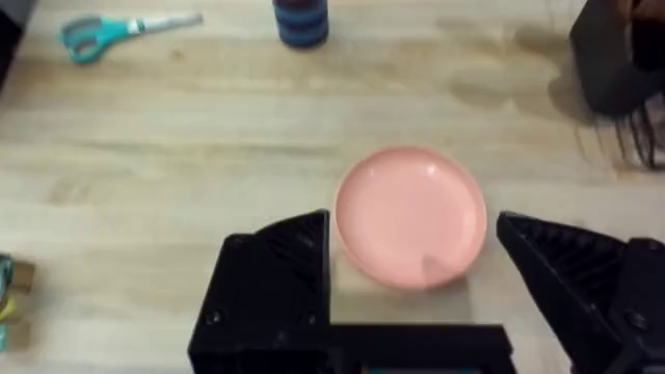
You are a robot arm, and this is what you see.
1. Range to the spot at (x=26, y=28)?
About 605 mm
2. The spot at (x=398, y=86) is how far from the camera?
About 527 mm
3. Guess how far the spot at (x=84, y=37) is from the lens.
About 585 mm
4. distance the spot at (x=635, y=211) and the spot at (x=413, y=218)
About 262 mm
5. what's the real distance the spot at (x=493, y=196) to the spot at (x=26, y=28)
About 748 mm
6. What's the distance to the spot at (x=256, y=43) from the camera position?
About 570 mm
